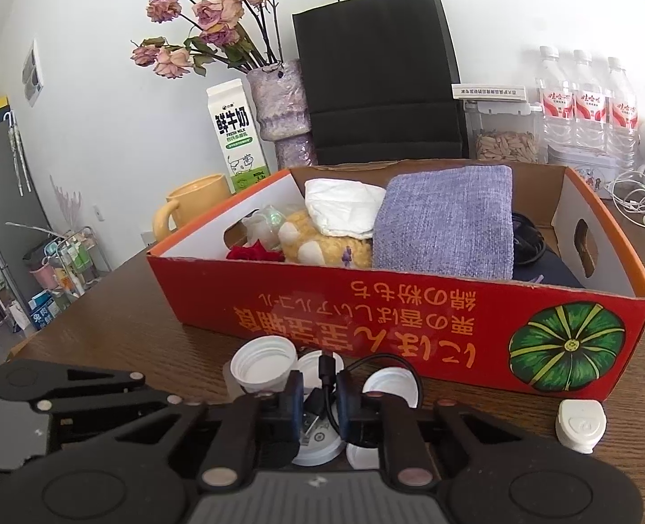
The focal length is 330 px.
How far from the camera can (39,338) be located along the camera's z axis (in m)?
0.322

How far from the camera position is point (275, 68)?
20.06 inches

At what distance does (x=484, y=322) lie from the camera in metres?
0.133

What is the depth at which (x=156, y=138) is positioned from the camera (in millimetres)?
921

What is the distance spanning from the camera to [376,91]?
1.547 feet

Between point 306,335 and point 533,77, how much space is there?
56.0cm

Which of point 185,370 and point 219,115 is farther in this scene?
point 219,115

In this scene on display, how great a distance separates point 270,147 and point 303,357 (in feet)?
1.827

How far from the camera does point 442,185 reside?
8.66 inches

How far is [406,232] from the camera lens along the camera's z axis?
20.2 centimetres

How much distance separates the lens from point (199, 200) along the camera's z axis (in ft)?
1.413

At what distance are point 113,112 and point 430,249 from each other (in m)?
1.265

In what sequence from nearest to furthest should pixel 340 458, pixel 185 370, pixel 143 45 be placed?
pixel 340 458, pixel 185 370, pixel 143 45

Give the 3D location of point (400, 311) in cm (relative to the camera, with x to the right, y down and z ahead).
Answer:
(3.6, 2.3, 15.2)

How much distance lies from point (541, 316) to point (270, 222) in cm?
23.1

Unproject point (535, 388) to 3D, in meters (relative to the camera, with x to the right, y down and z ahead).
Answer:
(0.110, 0.061, 0.136)

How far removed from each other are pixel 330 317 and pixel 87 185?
1.689 m

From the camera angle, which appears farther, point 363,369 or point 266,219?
point 266,219

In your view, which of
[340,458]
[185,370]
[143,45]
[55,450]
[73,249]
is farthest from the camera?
[73,249]

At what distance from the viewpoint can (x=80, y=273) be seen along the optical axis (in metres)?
1.398

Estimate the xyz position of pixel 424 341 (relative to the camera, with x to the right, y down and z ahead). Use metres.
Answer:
(0.050, 0.038, 0.155)

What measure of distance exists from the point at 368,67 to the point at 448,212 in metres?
0.380

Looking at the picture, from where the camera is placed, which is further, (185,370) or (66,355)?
(66,355)
